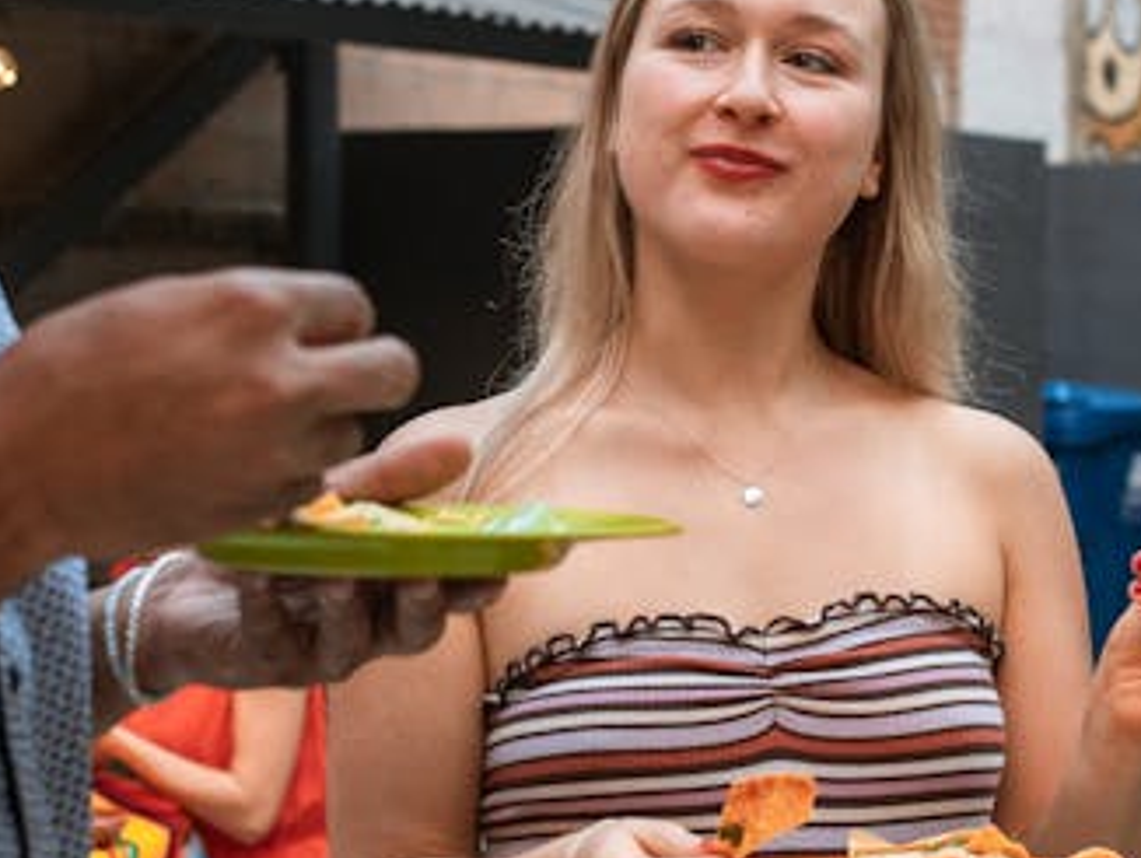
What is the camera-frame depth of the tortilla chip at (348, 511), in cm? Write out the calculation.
Opposite edges: (298, 507), (422, 525)
Physical size across the view ≈ 6.7 cm
Size in the image = √((422 − 298)² + (525 − 507)²) = 125 px
Focal length ≈ 2780 px
Distance = focal length × physical size / size in the image = 2780 × 6.7 / 125 = 149.0 cm
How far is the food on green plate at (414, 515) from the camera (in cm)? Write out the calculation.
Opposite edges: (295, 510), (546, 522)
Physical size across the view ≈ 13.6 cm
Size in the image = √((546 − 295)² + (522 − 510)²) = 251 px
Distance = focal length × physical size / size in the image = 2780 × 13.6 / 251 = 150.6 cm
